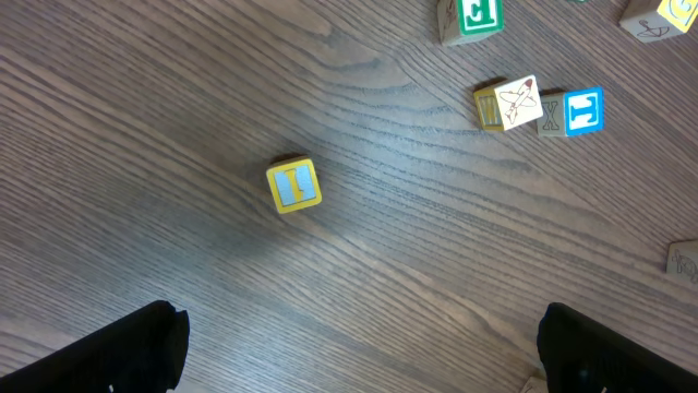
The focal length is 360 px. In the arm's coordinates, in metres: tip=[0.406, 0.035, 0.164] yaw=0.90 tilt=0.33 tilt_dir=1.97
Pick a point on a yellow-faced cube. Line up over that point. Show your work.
Yellow-faced cube: at (291, 178)
Going straight down, the gripper lands at: (312, 205)
Offset right in the picture ≈ -0.014 m
Offset up in the picture ≈ 0.023 m
Picture right, in the arm's axes = (cos(yaw), sin(yaw)) = (cos(0.90), sin(0.90)) = (0.622, 0.783)
Picture up, in the arm's axes = (-sin(yaw), cos(yaw)) = (-0.783, 0.622)
Move = offset right * picture right + offset up * picture up = -0.014 * (0.622, 0.783) + 0.023 * (-0.783, 0.622) = (-0.027, 0.003) m
New position = tip + move = (0.406, 0.035) + (-0.027, 0.003) = (0.379, 0.038) m
Distance to move = sqrt((-0.027)^2 + 0.003^2) = 0.027 m
Lined up before moving (within 0.02 m)? 0.027 >= 0.02, so no
